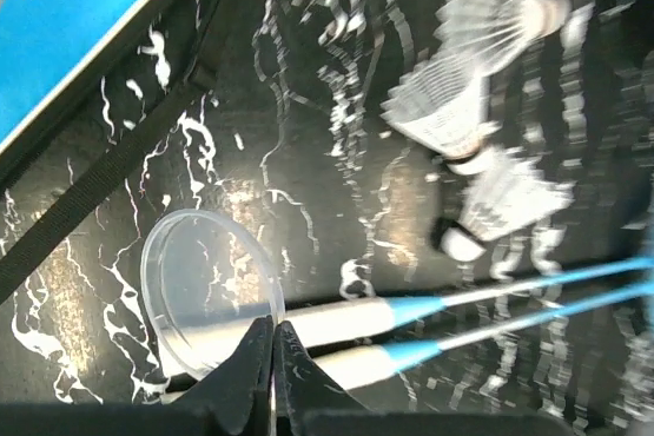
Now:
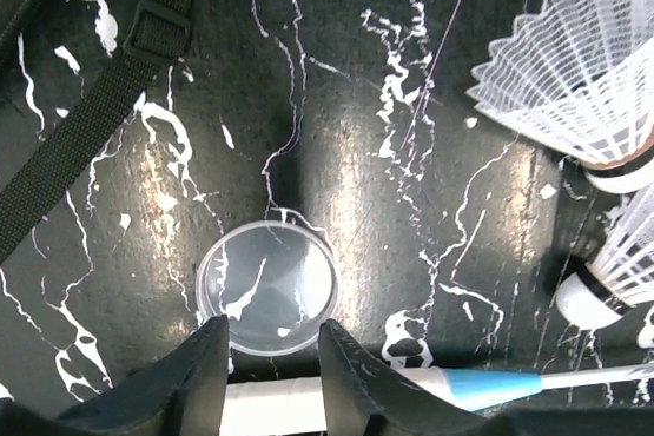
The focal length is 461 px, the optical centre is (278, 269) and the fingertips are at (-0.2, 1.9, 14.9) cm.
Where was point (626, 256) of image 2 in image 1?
[478, 214]
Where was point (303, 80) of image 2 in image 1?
[285, 108]
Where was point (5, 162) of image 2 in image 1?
[82, 158]
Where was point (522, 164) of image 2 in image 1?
[414, 160]
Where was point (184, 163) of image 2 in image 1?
[209, 159]
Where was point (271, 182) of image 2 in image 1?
[266, 172]
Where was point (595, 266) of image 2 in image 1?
[461, 221]
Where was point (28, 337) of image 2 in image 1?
[84, 295]
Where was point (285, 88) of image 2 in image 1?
[275, 112]
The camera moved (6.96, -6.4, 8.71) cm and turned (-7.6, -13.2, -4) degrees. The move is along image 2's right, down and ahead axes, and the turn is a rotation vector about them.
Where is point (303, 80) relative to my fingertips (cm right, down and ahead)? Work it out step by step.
Same point in image 1: (285, 108)
Lens distortion: small
Without the rotation = (285, 108) rotated by (7.6, 13.2, 4) degrees = (412, 33)
Parallax in x = 412 - 303 = 109 px
Pixels from centre = 412 - 278 = 134 px
Depth = (focal length * move right - pixels from centre * move ahead) / parallax = (461 * 6.96 - 134 * 8.71) / 109 = (3208.56 - 1167.14) / 109 = 2041.42 / 109 = 18.7 cm
Right of the camera = (x - centre x) * depth / focal length = (303 - 278) * 18.7 / 461 = 1.0 cm
Down from the camera = (y - centre y) * depth / focal length = (80 - 269) * 18.7 / 461 = -7.7 cm
From the fingertips = (right, down, depth) - fingertips = (1.0, -7.7, 18.7) - (-0.2, 1.9, 14.9) = (1.2, -9.6, 3.8) cm
Would closing now pinch that exact spot? no
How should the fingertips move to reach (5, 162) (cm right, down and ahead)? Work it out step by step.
Same point in image 1: (82, 158)
Lens distortion: small
Without the rotation = (82, 158) rotated by (7.6, 13.2, 4) degrees = (203, 91)
Parallax in x = 203 - 5 = 198 px
Pixels from centre = 203 - 278 = -75 px
Depth = (focal length * move right - pixels from centre * move ahead) / parallax = (461 * 6.96 - (-75) * 8.71) / 198 = (3208.56 - (-653.25)) / 198 = 3861.81 / 198 = 19.5 cm
Right of the camera ~ -11.7 cm
Down from the camera ~ -4.6 cm
From the fingertips = (right, down, depth) - fingertips = (-11.7, -4.6, 19.5) - (-0.2, 1.9, 14.9) = (-11.5, -6.5, 4.6) cm
Would closing now pinch that exact spot? no
